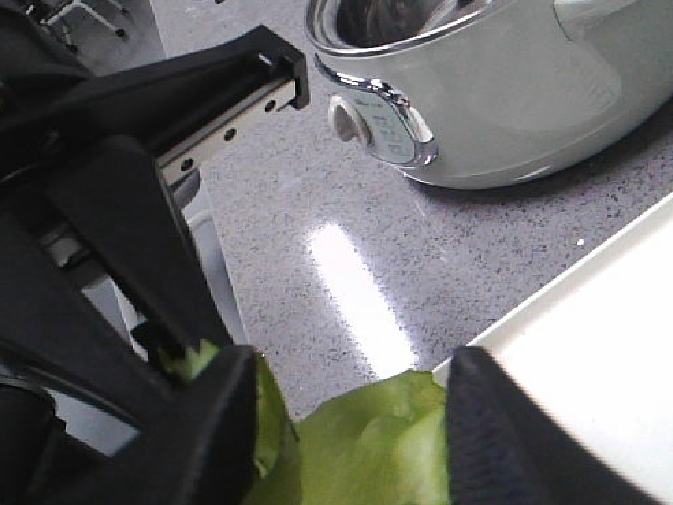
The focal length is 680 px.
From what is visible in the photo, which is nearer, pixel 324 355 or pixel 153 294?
pixel 153 294

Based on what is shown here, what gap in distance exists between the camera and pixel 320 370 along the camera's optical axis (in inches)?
17.14

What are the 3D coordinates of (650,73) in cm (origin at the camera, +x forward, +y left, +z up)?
(36.7, -17.2, 9.9)

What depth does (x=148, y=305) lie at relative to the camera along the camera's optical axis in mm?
141

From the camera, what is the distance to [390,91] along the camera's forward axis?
0.388 metres

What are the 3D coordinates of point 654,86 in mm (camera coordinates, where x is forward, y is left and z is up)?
(374, -178, 93)

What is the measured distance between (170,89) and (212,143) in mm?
18

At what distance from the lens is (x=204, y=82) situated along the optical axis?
180 millimetres

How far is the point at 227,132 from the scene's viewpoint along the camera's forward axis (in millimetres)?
191

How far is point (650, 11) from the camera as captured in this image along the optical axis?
346 mm

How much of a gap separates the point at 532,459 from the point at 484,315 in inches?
12.44

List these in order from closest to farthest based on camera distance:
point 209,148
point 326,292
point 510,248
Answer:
point 209,148
point 510,248
point 326,292

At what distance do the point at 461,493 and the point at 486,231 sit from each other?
1.110ft

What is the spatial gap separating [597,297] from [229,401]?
30.0 cm

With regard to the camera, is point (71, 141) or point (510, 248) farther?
point (510, 248)

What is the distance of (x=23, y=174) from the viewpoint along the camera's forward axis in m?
0.158

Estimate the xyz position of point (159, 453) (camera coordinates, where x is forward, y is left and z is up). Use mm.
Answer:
(82, 21, -24)

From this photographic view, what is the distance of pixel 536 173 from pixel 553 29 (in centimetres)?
9.5

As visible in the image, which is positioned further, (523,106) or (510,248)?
(510,248)

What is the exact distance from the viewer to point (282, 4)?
89.6cm

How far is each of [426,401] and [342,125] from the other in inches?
12.86

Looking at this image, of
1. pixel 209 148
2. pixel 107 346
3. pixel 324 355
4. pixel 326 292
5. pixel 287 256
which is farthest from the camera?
pixel 287 256

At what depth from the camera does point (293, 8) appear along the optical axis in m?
0.867
